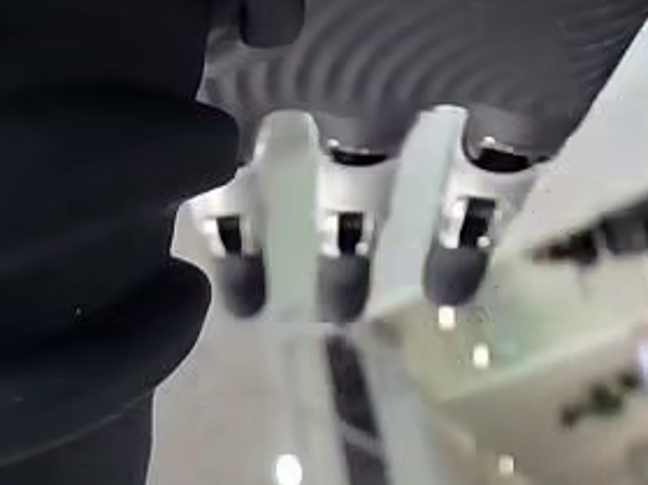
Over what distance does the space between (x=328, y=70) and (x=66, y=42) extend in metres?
0.04

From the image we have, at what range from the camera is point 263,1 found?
6.7 cm

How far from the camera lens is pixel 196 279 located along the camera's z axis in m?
0.07

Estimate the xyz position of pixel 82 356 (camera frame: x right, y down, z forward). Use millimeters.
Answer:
(-21, 10, 61)

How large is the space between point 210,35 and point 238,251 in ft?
0.24

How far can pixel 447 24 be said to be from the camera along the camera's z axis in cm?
8.7

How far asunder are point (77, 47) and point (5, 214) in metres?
0.01

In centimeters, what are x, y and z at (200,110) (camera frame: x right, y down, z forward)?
(-1.1, -1.1, 6.5)

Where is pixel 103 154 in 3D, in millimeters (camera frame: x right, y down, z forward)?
(-17, -6, 56)

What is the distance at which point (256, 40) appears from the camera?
0.235 ft

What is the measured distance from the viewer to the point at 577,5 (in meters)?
0.09

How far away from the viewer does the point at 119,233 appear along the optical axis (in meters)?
0.06

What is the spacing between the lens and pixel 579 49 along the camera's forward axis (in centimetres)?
10.8

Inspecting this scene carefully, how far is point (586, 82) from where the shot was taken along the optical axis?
130 mm

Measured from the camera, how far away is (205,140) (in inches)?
2.52
